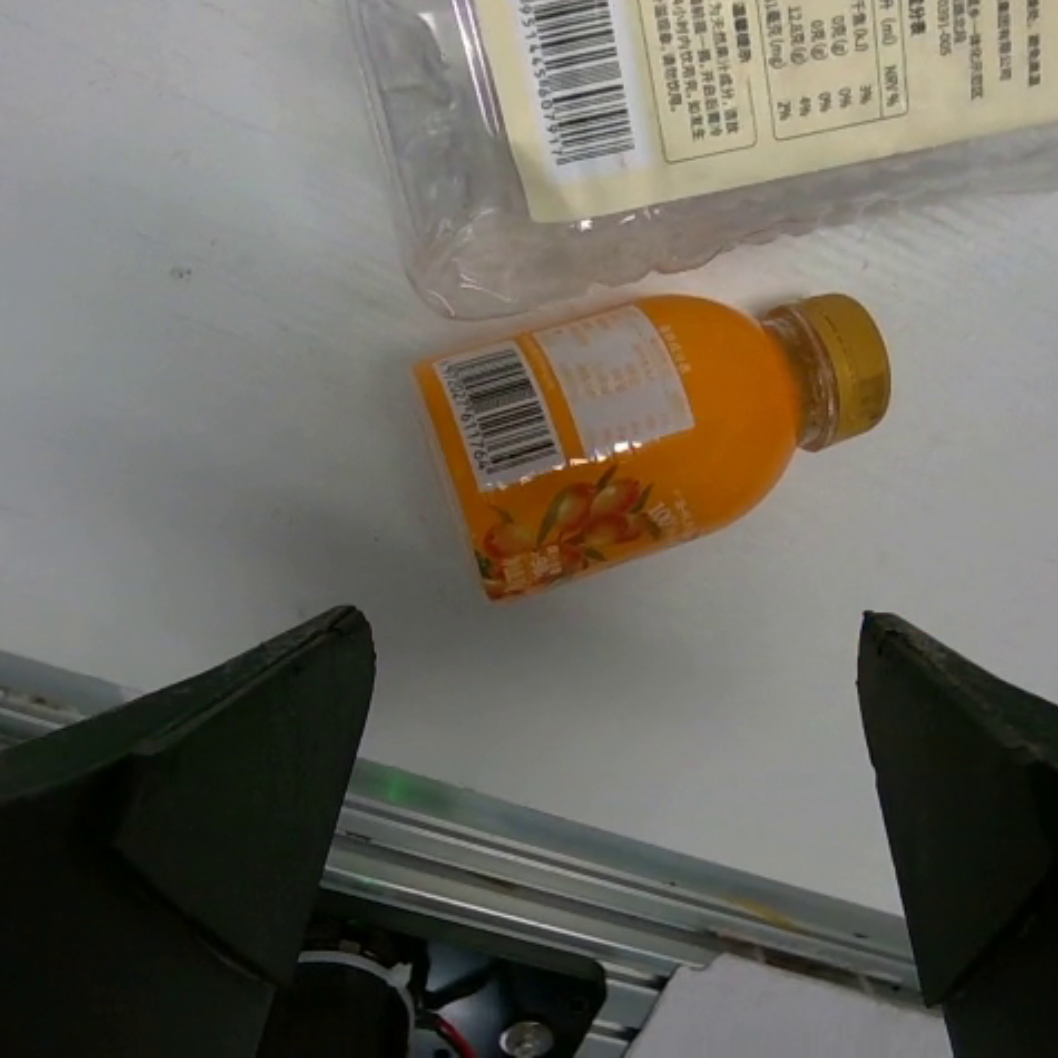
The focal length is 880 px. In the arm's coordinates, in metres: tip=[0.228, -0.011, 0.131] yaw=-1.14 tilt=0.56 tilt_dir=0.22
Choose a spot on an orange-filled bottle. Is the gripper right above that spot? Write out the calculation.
Orange-filled bottle: pixel (638, 446)
Going straight down, the gripper lands at: (590, 532)
Error right in the image ≈ 0.011 m
Error up in the image ≈ 0.019 m
Image right, in the arm's axes = (cos(yaw), sin(yaw)) = (cos(-1.14), sin(-1.14)) = (0.418, -0.909)
Image up, in the arm's axes = (-sin(yaw), cos(yaw)) = (0.909, 0.418)
Move = error right × image right + error up × image up = 0.011 × (0.418, -0.909) + 0.019 × (0.909, 0.418) = (0.022, -0.002) m
Target = tip + move = (0.228, -0.011) + (0.022, -0.002) = (0.250, -0.013) m
Length of the move = √(0.022² + (-0.002)²) = 0.022 m
Lined up (within 0.02 m)? 0.022 ≥ 0.02, so no
